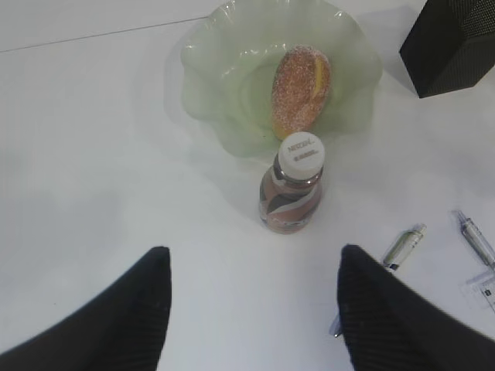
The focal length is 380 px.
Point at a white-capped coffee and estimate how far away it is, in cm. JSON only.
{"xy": [293, 189], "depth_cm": 28.9}
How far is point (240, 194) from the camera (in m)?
0.421
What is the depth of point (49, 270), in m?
0.394
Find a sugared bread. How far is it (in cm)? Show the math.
Position in the image: (298, 88)
Edge pixels: (272, 88), (325, 99)
Span in pixels = √((325 − 272)² + (99 − 88)²) = 54 px
Physical span ≈ 5.7 cm
Depth = focal length × physical span ÷ span in pixels = 380 × 5.7 ÷ 54 = 40.1 cm
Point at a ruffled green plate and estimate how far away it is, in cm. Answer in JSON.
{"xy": [209, 93], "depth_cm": 43.7}
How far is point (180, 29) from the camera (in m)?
0.498
